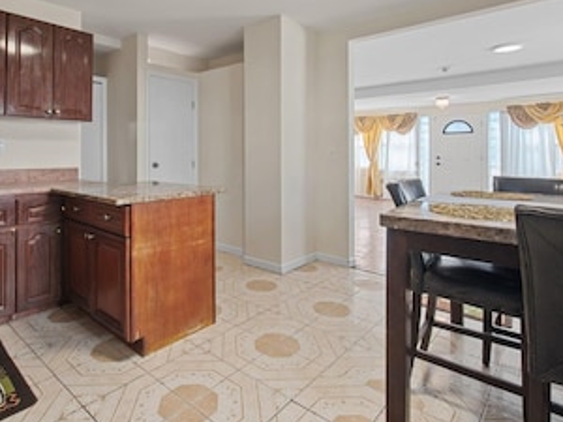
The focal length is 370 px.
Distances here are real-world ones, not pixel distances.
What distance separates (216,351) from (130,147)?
7.93 ft

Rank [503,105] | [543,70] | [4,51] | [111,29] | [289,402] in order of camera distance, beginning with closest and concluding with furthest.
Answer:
[289,402]
[4,51]
[111,29]
[543,70]
[503,105]

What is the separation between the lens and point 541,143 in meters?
7.45

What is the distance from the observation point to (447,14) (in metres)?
3.04

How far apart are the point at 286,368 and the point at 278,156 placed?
187 centimetres

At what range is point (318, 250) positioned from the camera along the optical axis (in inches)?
156

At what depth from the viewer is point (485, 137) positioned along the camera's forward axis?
777 cm

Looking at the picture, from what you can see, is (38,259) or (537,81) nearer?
(38,259)

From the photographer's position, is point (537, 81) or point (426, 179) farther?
point (426, 179)

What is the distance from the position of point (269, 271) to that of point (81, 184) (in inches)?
72.1

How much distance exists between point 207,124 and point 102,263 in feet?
7.94

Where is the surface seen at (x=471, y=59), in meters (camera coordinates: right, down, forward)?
(2.42, -2.05, 4.93)

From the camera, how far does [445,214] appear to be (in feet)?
4.76

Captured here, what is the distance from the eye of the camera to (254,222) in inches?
144

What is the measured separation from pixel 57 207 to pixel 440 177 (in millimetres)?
7687

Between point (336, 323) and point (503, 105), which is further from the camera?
point (503, 105)

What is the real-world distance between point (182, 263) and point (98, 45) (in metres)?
2.94

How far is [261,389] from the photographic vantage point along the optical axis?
1893 millimetres

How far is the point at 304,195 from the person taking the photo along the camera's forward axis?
12.6 ft

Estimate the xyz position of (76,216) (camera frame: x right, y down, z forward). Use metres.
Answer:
(-1.36, 0.01, 2.30)

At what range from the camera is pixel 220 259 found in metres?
3.95

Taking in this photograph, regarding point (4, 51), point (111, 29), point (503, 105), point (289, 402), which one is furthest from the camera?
point (503, 105)

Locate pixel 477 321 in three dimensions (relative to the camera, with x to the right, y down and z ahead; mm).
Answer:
(1236, 670, 2759)
